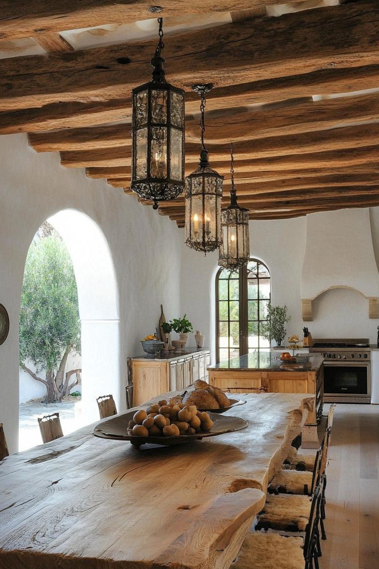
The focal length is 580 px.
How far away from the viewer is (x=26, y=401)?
1181 centimetres

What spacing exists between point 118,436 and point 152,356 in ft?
17.3

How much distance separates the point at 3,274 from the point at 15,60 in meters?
1.87

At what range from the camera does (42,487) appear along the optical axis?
7.18ft

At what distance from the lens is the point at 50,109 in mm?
4701

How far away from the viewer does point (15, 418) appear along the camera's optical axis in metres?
5.23

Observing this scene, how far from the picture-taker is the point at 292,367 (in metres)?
6.34

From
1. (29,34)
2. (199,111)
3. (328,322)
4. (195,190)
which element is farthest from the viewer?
(328,322)

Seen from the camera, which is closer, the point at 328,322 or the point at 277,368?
the point at 277,368

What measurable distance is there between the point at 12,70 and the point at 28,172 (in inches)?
63.5

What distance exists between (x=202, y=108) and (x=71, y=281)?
820 centimetres

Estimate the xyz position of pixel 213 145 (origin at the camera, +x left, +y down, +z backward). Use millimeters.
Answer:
(-248, -1405, -5887)

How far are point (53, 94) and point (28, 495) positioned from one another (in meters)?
2.82

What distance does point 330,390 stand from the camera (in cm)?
959

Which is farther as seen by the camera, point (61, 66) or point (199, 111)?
point (199, 111)

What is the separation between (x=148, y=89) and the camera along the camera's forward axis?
261 cm

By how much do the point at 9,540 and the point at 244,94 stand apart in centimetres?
349

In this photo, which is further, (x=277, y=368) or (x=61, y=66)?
(x=277, y=368)

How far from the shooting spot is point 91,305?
7632mm

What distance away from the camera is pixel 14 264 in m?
5.27

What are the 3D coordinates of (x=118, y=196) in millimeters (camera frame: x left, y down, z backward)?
(935, -1156, -7628)

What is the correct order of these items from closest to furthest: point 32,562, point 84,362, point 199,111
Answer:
point 32,562 → point 199,111 → point 84,362

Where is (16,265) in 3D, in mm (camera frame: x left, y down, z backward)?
(1588, -177, -5299)
